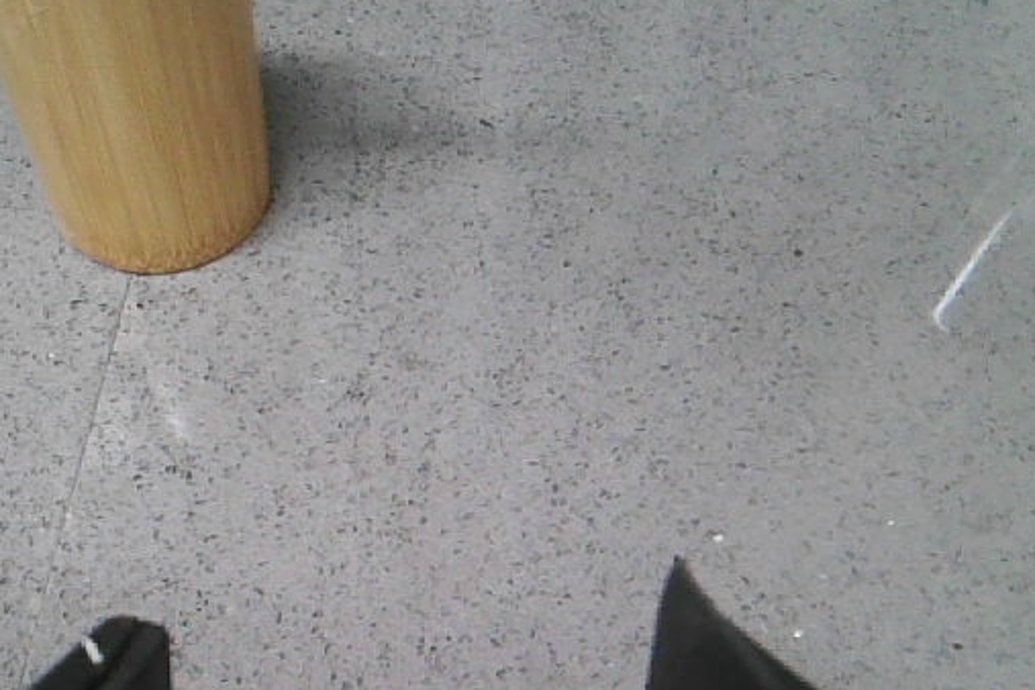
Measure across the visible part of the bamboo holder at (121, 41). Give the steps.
True span: about 7.3 cm
Edge pixels: (17, 111), (261, 84)
Span in the image = sqrt((261 - 17)^2 + (111 - 84)^2) = 245 px
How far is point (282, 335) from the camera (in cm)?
34.4
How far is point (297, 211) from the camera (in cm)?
37.3
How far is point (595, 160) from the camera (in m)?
0.39
